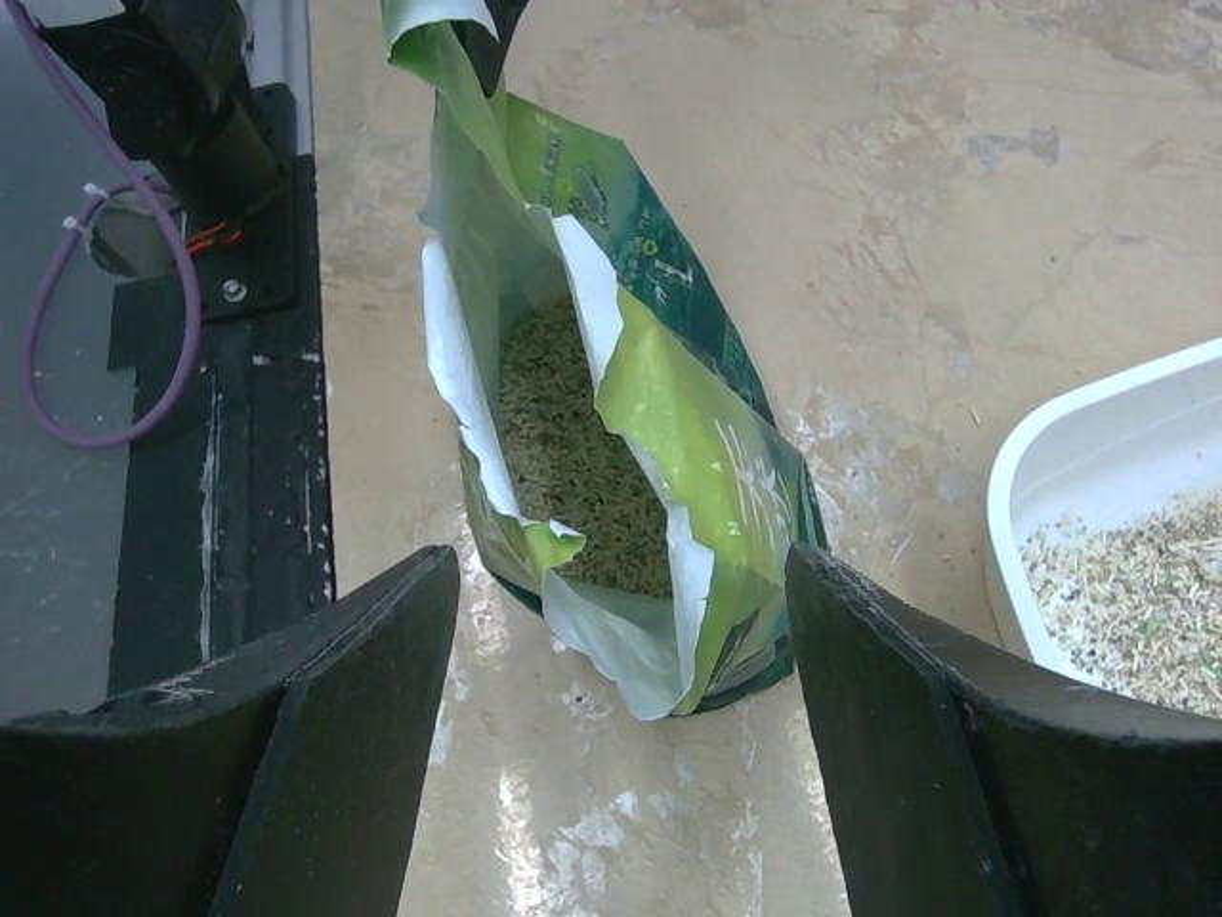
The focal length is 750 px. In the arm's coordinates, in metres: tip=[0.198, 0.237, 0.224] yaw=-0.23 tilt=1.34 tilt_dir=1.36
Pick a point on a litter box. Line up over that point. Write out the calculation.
Litter box: pixel (1100, 457)
Going straight down, the gripper lands at: (665, 721)
Offset right in the picture ~ 0.205 m
Offset up in the picture ~ 0.110 m
Picture right, in the arm's axes = (cos(yaw), sin(yaw)) = (cos(-0.23), sin(-0.23)) = (0.974, -0.228)
Picture up, in the arm's axes = (-sin(yaw), cos(yaw)) = (0.228, 0.974)
Move = offset right * picture right + offset up * picture up = 0.205 * (0.974, -0.228) + 0.110 * (0.228, 0.974) = (0.225, 0.060) m
Target = tip + move = (0.198, 0.237) + (0.225, 0.060) = (0.423, 0.297) m
Length of the move = sqrt(0.225**2 + 0.060**2) = 0.233 m
Lined up before the move (within 0.02 m)? 0.233 >= 0.02, so no
